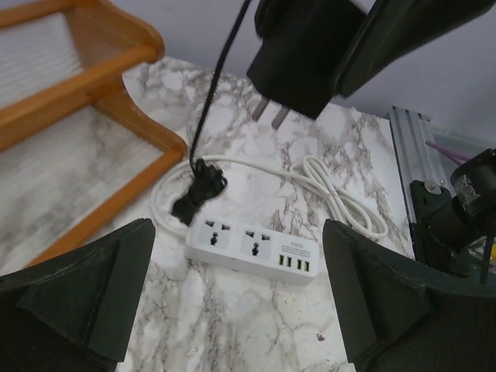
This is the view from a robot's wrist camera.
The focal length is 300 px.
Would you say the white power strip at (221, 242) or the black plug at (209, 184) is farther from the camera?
The white power strip.
